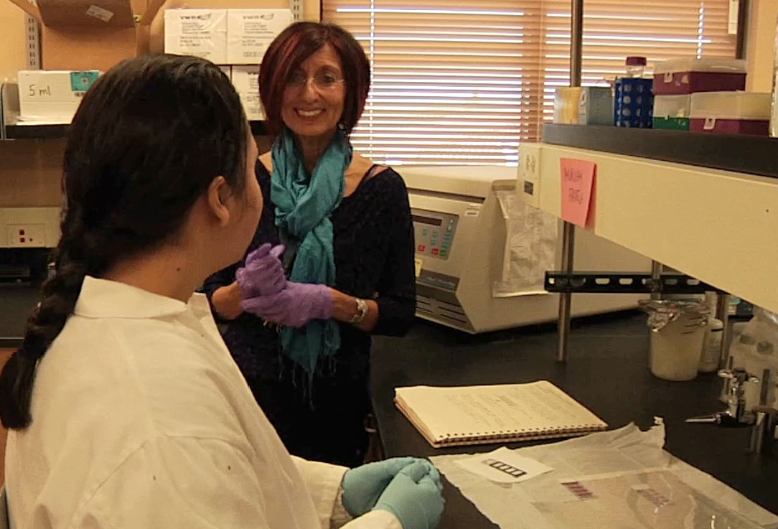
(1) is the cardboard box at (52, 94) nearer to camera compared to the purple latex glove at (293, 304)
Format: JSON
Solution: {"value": false}
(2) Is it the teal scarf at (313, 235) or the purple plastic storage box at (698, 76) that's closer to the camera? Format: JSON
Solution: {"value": "purple plastic storage box"}
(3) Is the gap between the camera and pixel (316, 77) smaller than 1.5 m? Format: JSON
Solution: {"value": false}
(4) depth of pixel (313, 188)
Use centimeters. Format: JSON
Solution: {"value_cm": 243.2}
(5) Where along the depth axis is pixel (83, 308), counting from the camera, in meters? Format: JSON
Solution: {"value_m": 1.603}
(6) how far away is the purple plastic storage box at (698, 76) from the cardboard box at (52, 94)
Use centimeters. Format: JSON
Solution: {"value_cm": 163.2}
